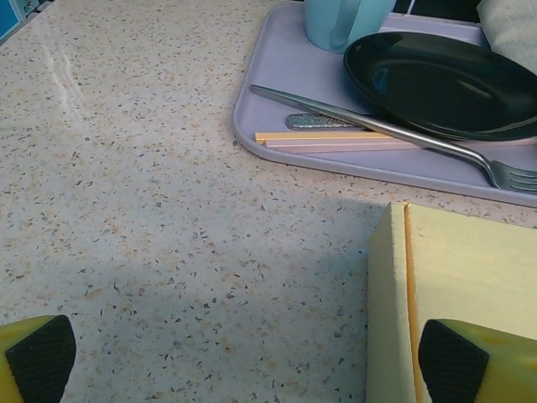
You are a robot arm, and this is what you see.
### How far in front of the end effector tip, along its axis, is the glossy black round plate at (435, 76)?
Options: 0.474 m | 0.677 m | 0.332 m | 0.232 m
0.232 m

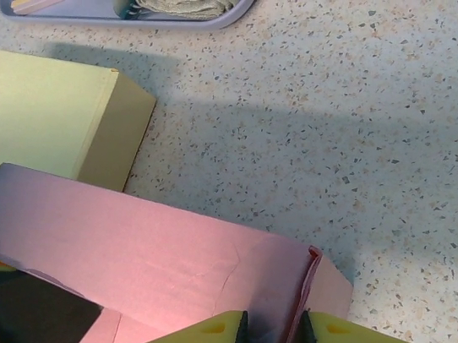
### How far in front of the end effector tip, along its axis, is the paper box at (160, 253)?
0.020 m

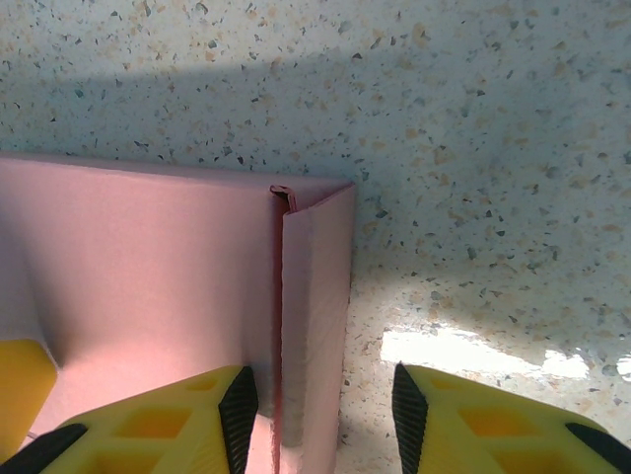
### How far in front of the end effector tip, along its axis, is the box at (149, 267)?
0.015 m

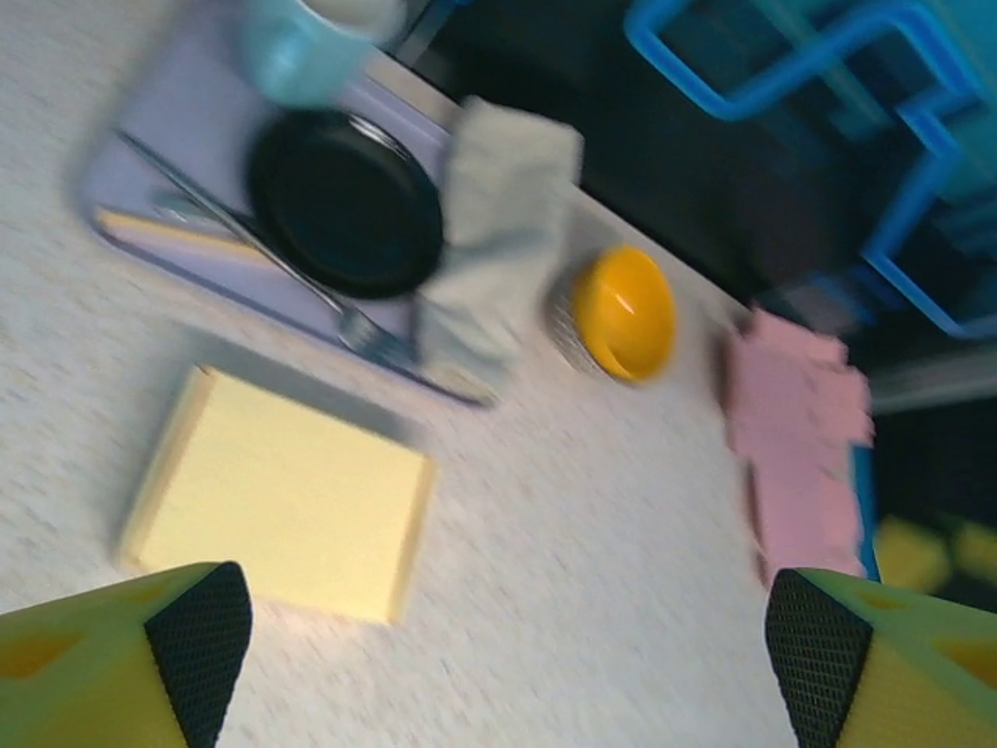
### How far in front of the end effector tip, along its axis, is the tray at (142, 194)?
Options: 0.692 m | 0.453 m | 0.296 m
0.296 m

